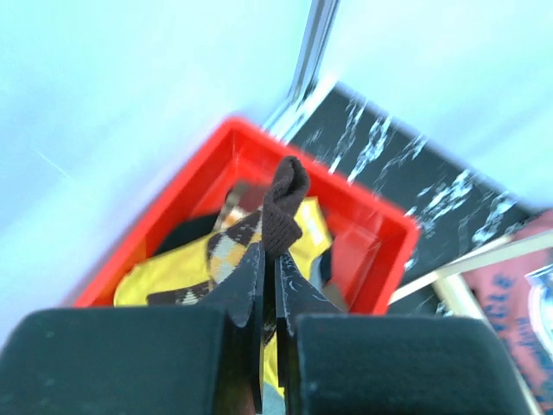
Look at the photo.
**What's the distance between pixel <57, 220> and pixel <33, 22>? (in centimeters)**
16.2 cm

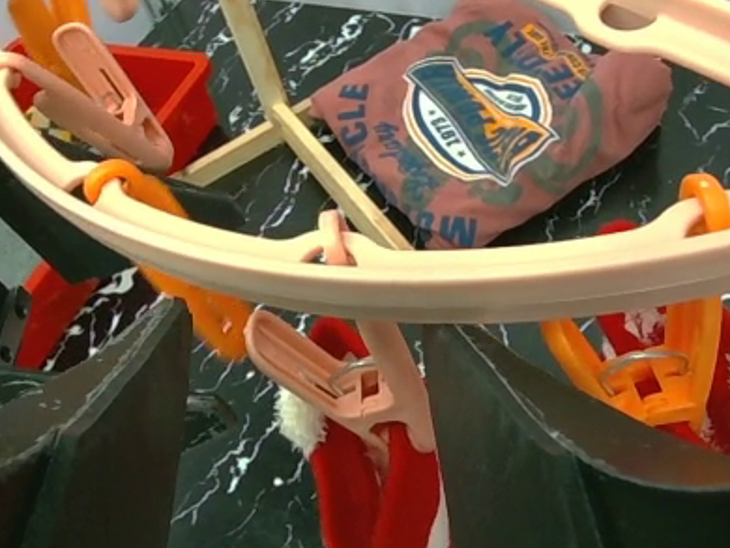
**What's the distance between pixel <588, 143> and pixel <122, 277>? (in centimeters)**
41.2 cm

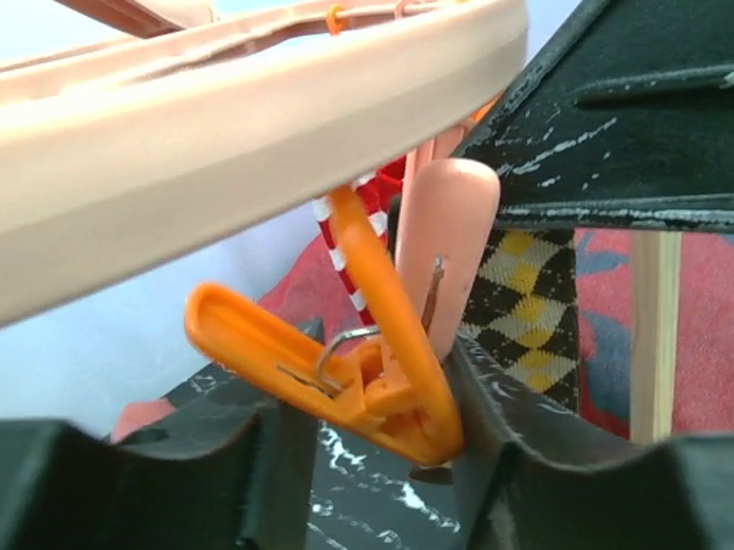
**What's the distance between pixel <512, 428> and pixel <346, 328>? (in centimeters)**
52.6 cm

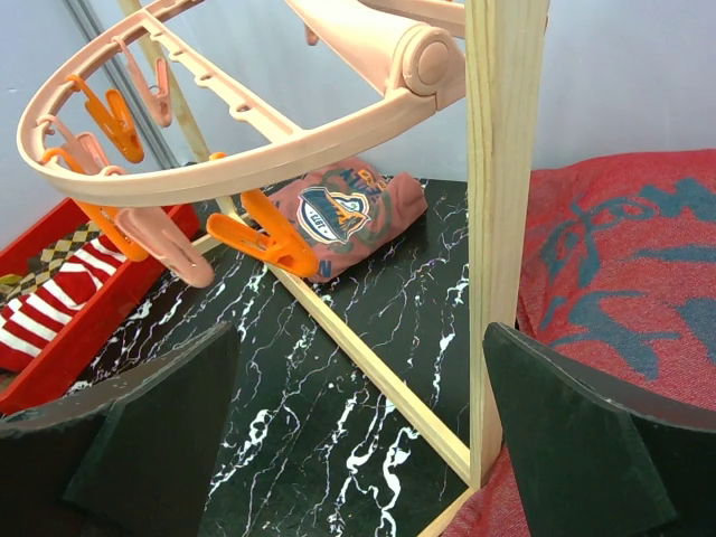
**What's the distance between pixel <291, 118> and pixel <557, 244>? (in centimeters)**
54.6 cm

